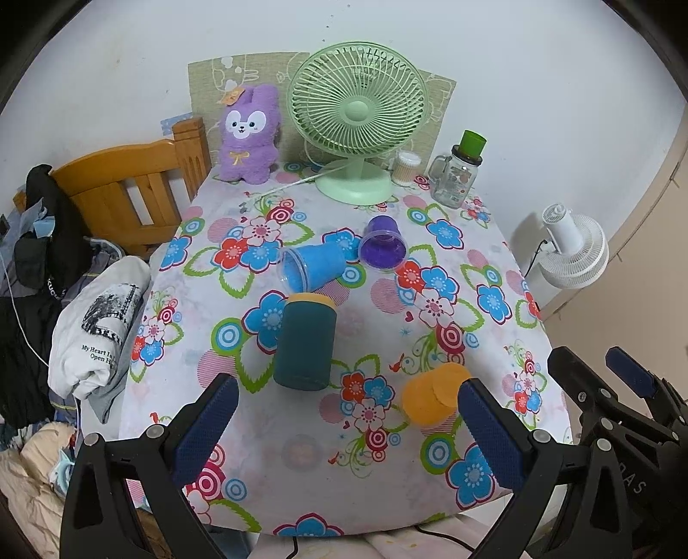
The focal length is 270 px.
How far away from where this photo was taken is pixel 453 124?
20.31 inches

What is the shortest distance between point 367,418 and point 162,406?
273 millimetres

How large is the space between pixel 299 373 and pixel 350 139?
0.357 m

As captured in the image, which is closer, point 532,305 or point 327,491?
point 327,491

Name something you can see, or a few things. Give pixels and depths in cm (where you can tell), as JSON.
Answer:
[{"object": "wooden chair", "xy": [129, 189]}, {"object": "blue cup", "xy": [312, 267], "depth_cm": 34.3}, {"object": "green desk fan", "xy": [359, 116], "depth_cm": 32.7}, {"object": "dark teal cup", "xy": [306, 342], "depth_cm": 29.3}, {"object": "purple cup", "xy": [383, 246], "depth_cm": 42.4}, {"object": "purple plush toy", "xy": [250, 133], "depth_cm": 43.9}]

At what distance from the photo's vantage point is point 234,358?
12.70 inches

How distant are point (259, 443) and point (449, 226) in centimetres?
53.7

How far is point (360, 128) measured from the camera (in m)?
0.347

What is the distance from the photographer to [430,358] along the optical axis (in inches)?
14.16

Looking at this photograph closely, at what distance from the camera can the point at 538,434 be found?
0.203 feet

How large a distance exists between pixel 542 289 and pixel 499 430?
1.522m

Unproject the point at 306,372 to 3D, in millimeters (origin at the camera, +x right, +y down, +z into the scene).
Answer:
(-43, 78, 277)

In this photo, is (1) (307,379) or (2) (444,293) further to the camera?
(2) (444,293)

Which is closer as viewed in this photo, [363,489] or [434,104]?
[363,489]

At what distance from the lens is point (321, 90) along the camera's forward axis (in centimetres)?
29.8

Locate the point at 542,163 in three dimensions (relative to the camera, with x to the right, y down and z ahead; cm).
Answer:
(61.6, -42.9, 57.8)

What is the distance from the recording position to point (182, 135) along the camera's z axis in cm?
43.3

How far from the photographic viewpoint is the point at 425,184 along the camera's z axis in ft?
2.031
